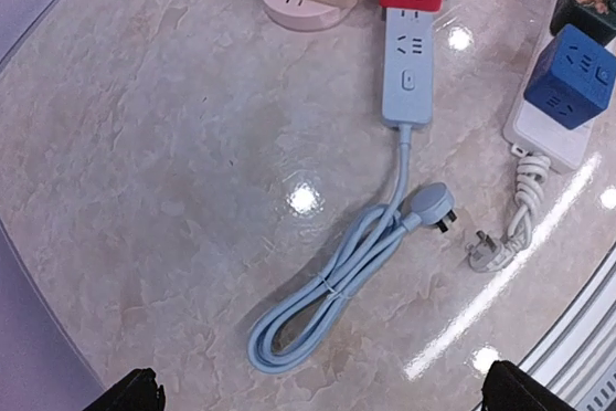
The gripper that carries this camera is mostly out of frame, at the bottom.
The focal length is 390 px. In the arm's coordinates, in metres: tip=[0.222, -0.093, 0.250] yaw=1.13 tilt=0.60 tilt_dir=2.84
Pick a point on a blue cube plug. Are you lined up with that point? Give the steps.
Blue cube plug: at (571, 84)
Spot straight below the gripper: (344, 298)
Error right in the image ~ 0.186 m
Error up in the image ~ 0.155 m
Image right, in the arm's axes = (cos(yaw), sin(yaw)) = (cos(1.13), sin(1.13)) = (0.427, 0.904)
Image up, in the arm's axes = (-sin(yaw), cos(yaw)) = (-0.904, 0.427)
Move = error right * image right + error up * image up = 0.186 * (0.427, 0.904) + 0.155 * (-0.904, 0.427) = (-0.061, 0.234) m
Target = tip + move = (0.222, -0.093) + (-0.061, 0.234) = (0.161, 0.141) m
Length of the move = sqrt((-0.061)**2 + 0.234**2) = 0.242 m
Lined up (within 0.02 m)? 0.242 >= 0.02, so no
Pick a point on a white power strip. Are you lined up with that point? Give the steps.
White power strip: at (531, 130)
Spot straight below the gripper: (344, 298)
Error right in the image ~ 0.171 m
Error up in the image ~ 0.134 m
Image right, in the arm's axes = (cos(yaw), sin(yaw)) = (cos(1.13), sin(1.13)) = (0.427, 0.904)
Image up, in the arm's axes = (-sin(yaw), cos(yaw)) = (-0.904, 0.427)
Move = error right * image right + error up * image up = 0.171 * (0.427, 0.904) + 0.134 * (-0.904, 0.427) = (-0.048, 0.212) m
Target = tip + move = (0.222, -0.093) + (-0.048, 0.212) = (0.174, 0.119) m
Length of the move = sqrt((-0.048)**2 + 0.212**2) = 0.217 m
Lined up (within 0.02 m)? 0.217 >= 0.02, so no
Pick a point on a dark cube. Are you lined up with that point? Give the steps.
Dark cube: at (591, 4)
Spot straight below the gripper: (344, 298)
Error right in the image ~ 0.231 m
Error up in the image ~ 0.235 m
Image right, in the arm's axes = (cos(yaw), sin(yaw)) = (cos(1.13), sin(1.13)) = (0.427, 0.904)
Image up, in the arm's axes = (-sin(yaw), cos(yaw)) = (-0.904, 0.427)
Move = error right * image right + error up * image up = 0.231 * (0.427, 0.904) + 0.235 * (-0.904, 0.427) = (-0.114, 0.309) m
Target = tip + move = (0.222, -0.093) + (-0.114, 0.309) = (0.108, 0.216) m
Length of the move = sqrt((-0.114)**2 + 0.309**2) = 0.329 m
Lined up (within 0.02 m)? 0.329 >= 0.02, so no
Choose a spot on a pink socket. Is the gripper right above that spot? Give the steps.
Pink socket: at (288, 9)
Spot straight below the gripper: (344, 298)
Error right in the image ~ -0.043 m
Error up in the image ~ 0.264 m
Image right, in the arm's axes = (cos(yaw), sin(yaw)) = (cos(1.13), sin(1.13)) = (0.427, 0.904)
Image up, in the arm's axes = (-sin(yaw), cos(yaw)) = (-0.904, 0.427)
Move = error right * image right + error up * image up = -0.043 * (0.427, 0.904) + 0.264 * (-0.904, 0.427) = (-0.257, 0.074) m
Target = tip + move = (0.222, -0.093) + (-0.257, 0.074) = (-0.035, -0.019) m
Length of the move = sqrt((-0.257)**2 + 0.074**2) = 0.267 m
Lined up (within 0.02 m)? 0.267 >= 0.02, so no
